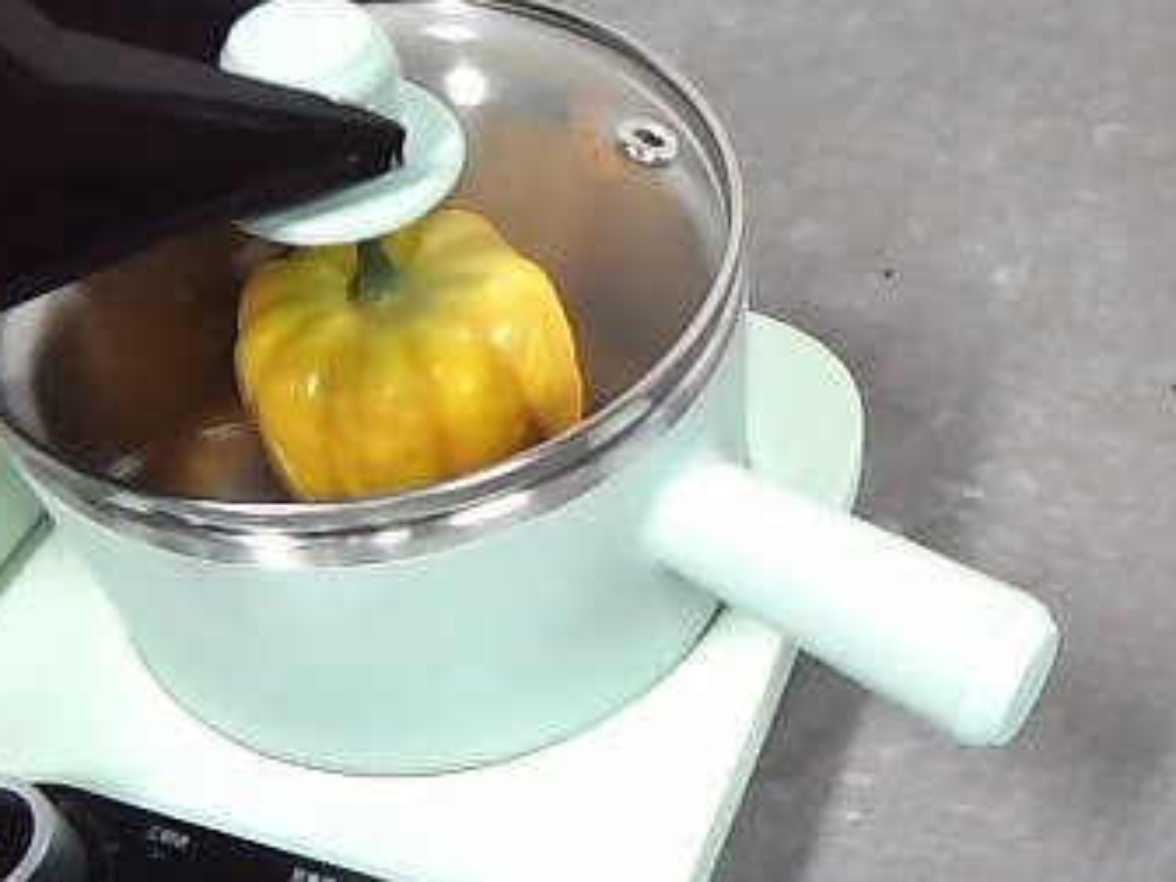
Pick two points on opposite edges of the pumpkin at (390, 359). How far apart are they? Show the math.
Real span ≈ 7.8 cm
Endpoints: (241, 402), (564, 310)
Apparent span = √((564 − 241)² + (402 − 310)²) = 336 px
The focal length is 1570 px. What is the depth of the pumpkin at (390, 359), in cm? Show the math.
Depth = focal length × real span / apparent span = 1570 × 7.8 / 336 = 36.4 cm
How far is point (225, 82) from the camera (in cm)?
27.2
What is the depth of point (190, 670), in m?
0.34
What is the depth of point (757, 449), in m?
0.41
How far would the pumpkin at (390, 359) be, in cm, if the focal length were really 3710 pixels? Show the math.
Depth = focal length × real span / apparent span = 3710 × 7.8 / 336 = 86.1 cm
